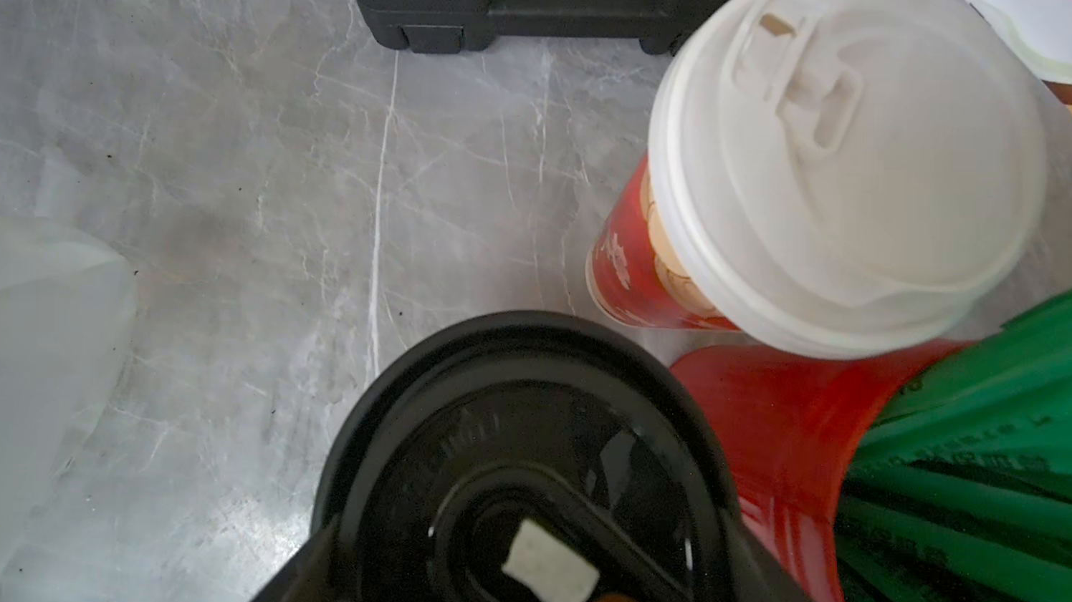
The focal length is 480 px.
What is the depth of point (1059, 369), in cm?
10.0
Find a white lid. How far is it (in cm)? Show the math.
Pixel: (849, 165)
Edges: (704, 293), (985, 25)
Size in the image = sqrt((985 - 704)^2 + (293 - 25)^2) = 388 px
Real size ≈ 8.6 cm
Depth = focal length * real size / size in the image = 480 * 8.6 / 388 = 10.6 cm
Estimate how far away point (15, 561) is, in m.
0.244
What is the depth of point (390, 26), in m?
0.263
